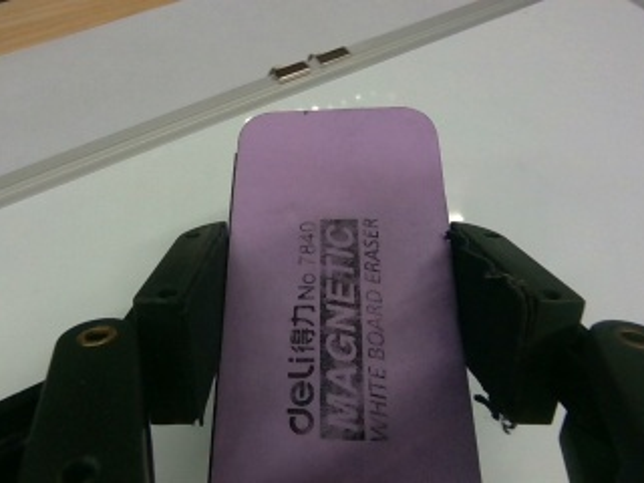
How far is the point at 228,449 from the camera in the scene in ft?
0.24

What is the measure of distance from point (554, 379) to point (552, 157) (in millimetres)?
169

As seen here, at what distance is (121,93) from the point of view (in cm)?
23.6

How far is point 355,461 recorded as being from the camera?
7.4 centimetres

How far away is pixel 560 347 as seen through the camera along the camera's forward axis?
0.229 feet

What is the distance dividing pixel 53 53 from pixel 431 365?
0.29 metres

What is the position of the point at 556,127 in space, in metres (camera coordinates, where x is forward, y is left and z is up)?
(0.221, -0.115, 0.056)

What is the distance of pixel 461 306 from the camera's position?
3.37 inches

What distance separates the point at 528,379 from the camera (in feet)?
0.23

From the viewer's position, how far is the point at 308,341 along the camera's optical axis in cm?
8.2

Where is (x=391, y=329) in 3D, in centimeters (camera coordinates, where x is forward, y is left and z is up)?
(8.4, -1.3, -1.7)

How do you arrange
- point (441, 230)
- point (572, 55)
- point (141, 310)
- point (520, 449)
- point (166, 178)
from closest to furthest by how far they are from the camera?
1. point (141, 310)
2. point (441, 230)
3. point (520, 449)
4. point (166, 178)
5. point (572, 55)

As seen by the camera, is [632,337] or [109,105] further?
[109,105]

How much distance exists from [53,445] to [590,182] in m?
0.23

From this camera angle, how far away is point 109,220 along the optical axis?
187mm

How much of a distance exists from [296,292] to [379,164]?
1.40 inches

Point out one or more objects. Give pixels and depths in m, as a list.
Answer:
- purple whiteboard eraser (343,302): 0.085 m

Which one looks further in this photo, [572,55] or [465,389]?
[572,55]
